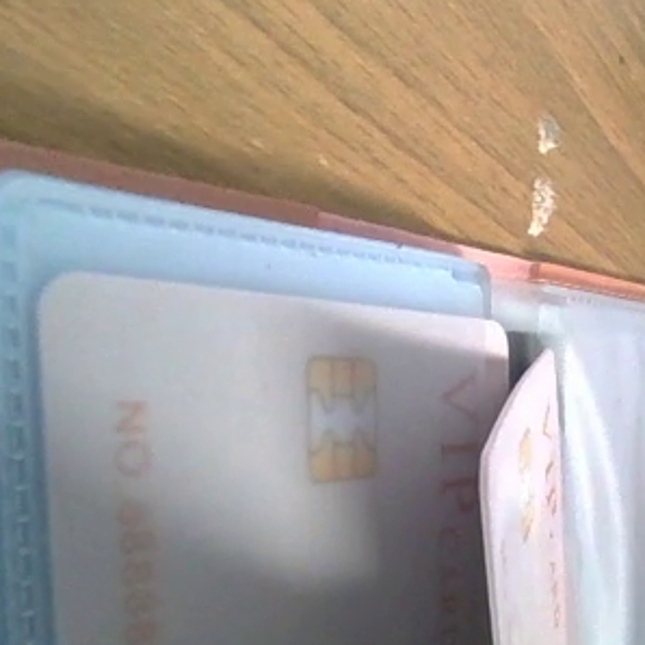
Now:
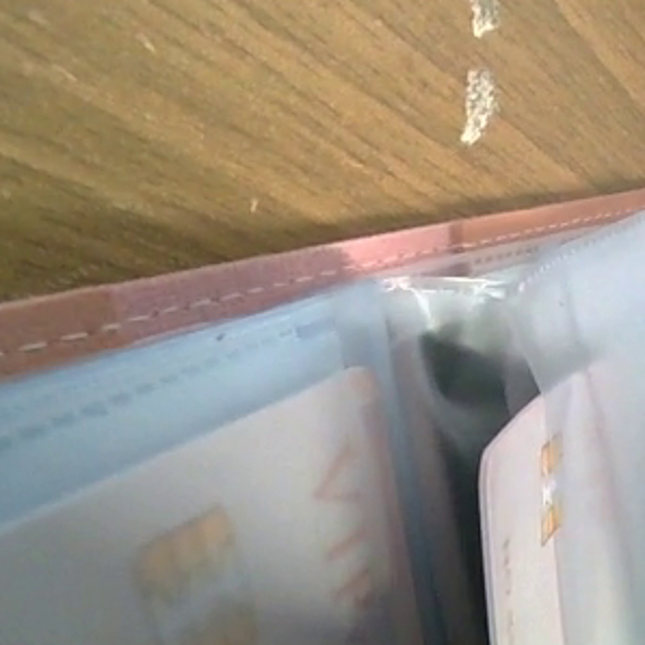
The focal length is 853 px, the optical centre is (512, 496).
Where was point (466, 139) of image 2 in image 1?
[532, 232]
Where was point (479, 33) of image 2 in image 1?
[544, 150]
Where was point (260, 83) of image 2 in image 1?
[392, 189]
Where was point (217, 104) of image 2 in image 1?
[364, 204]
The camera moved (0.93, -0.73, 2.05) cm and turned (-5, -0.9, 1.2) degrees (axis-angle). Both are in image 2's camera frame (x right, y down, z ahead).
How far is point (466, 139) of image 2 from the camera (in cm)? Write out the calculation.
Match in image 1: (532, 232)
Lens distortion: small
Corrected for the turn = (532, 232) rotated by (5, 0.9, -1.2) degrees = (540, 147)
Disparity in x = 540 - 466 = 74 px
Pixels from centre = 540 - 512 = 28 px
Depth = (focal length * move right - pixels from centre * move ahead) / disparity = (853 * 0.93 - 28 * 2.05) / 74 = (793.29 - 57.4) / 74 = 735.89 / 74 = 9.9 cm
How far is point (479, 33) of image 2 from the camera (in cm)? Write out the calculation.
Match in image 1: (544, 150)
Lens distortion: small
Corrected for the turn = (544, 150) rotated by (5, 0.9, -1.2) degrees = (551, 59)
Disparity in x = 551 - 479 = 72 px
Pixels from centre = 551 - 512 = 39 px
Depth = (focal length * move right - pixels from centre * move ahead) / disparity = (853 * 0.93 - 39 * 2.05) / 72 = (793.29 - 79.95) / 72 = 713.34 / 72 = 9.9 cm
